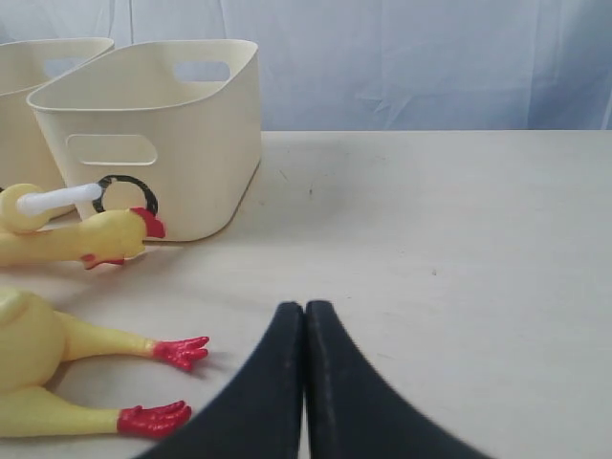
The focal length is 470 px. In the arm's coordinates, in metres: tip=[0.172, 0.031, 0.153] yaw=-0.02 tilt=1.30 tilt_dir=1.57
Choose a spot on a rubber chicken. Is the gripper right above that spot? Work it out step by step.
Rubber chicken: at (41, 337)
Spot straight below the gripper: below the image
Error right in the image: about -0.175 m
Error up in the image: about 0.124 m
Image right, in the arm's axes = (cos(yaw), sin(yaw)) = (cos(-0.02), sin(-0.02)) = (1.000, -0.020)
Image up, in the arm's axes = (-sin(yaw), cos(yaw)) = (0.020, 1.000)
Move = error right * image right + error up * image up = -0.175 * (1.000, -0.020) + 0.124 * (0.020, 1.000) = (-0.173, 0.128) m
Target = tip + move = (0.172, 0.031) + (-0.173, 0.128) = (-0.001, 0.159) m
Length of the move = sqrt((-0.173)^2 + 0.128^2) = 0.215 m
Lined up (within 0.02 m)? 0.215 >= 0.02, so no
